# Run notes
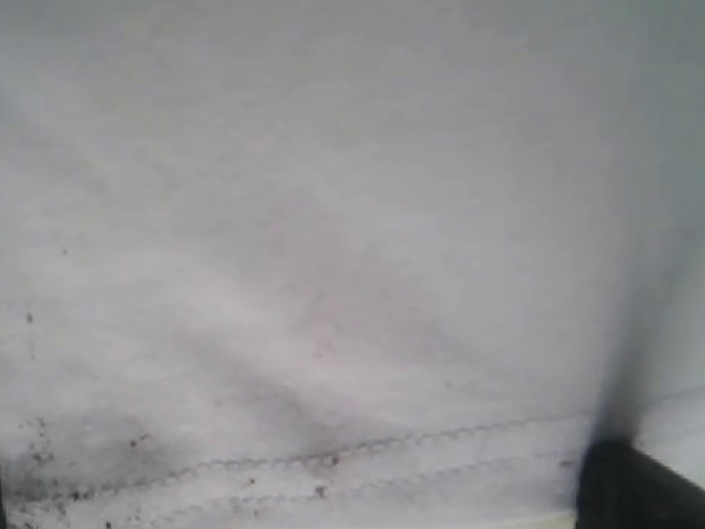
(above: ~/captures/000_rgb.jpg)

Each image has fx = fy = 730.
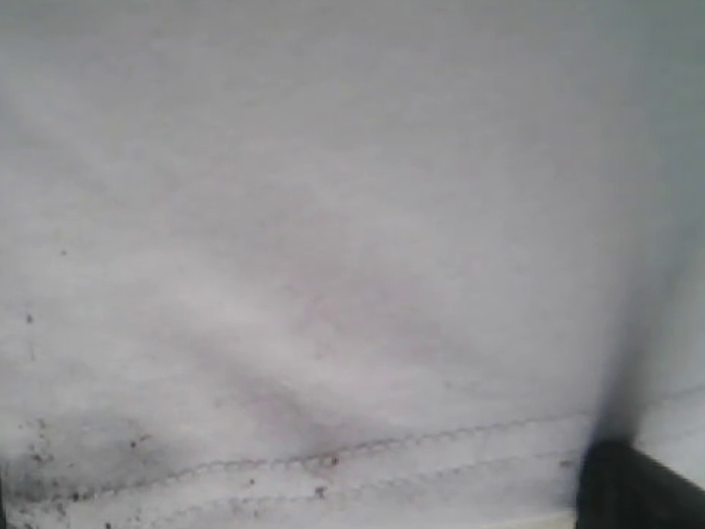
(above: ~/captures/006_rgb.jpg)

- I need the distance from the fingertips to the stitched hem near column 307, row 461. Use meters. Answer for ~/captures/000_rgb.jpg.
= 0.006
